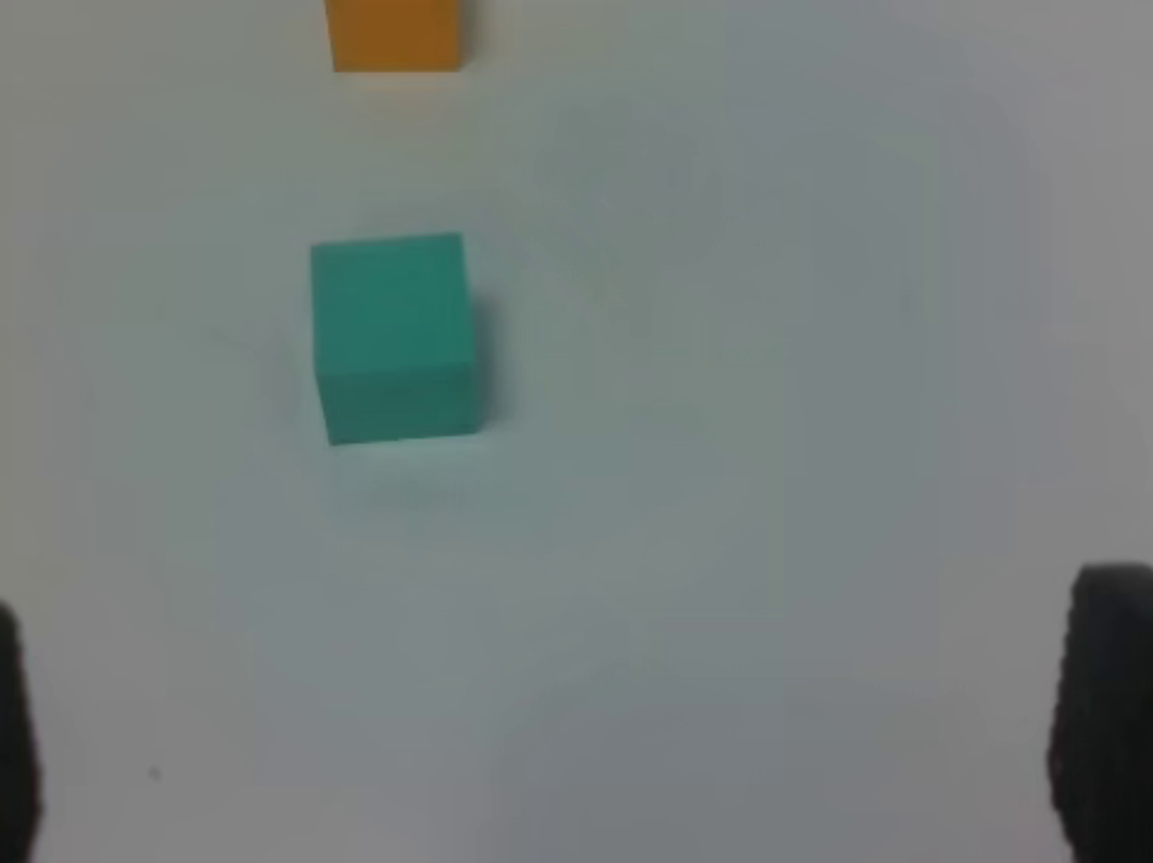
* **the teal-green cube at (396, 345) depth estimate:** 14.5 inches.
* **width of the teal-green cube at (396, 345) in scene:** 1.6 inches.
